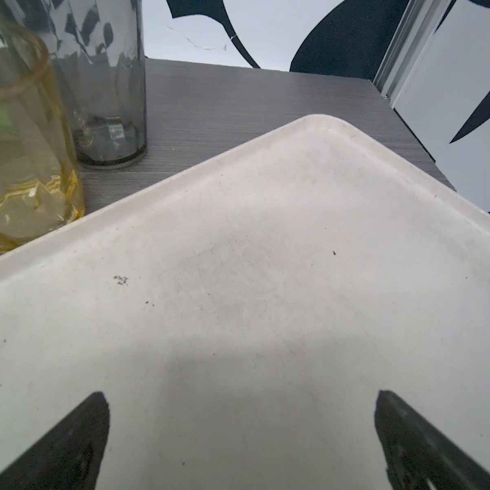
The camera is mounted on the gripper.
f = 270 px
Operator: Could the gripper sweep through the whole left half of the photo and hit the colourless tumbler at x=87, y=31?
Robot: yes
Operator: Would a small move of the gripper to the camera's left take it farther from the colourless tumbler at x=87, y=31?
Robot: no
